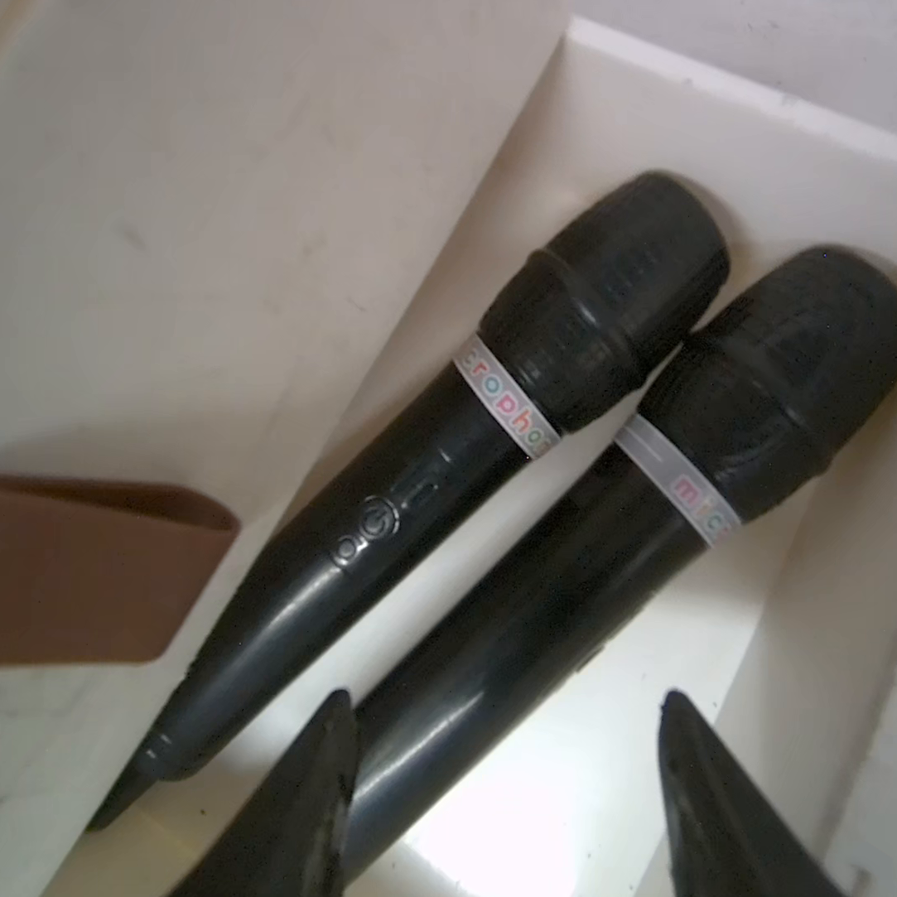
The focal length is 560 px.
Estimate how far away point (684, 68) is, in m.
0.12
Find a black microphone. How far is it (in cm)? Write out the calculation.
Position in the image: (603, 301)
Edge pixels: (167, 778), (696, 200)
Size in pixels = sqrt((696 - 167)^2 + (778 - 200)^2) = 784 px
Real size ≈ 20.3 cm
Distance = focal length * real size / size in pixels = 560 * 20.3 / 784 = 14.5 cm
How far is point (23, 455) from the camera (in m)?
0.07
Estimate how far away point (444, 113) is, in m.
0.10
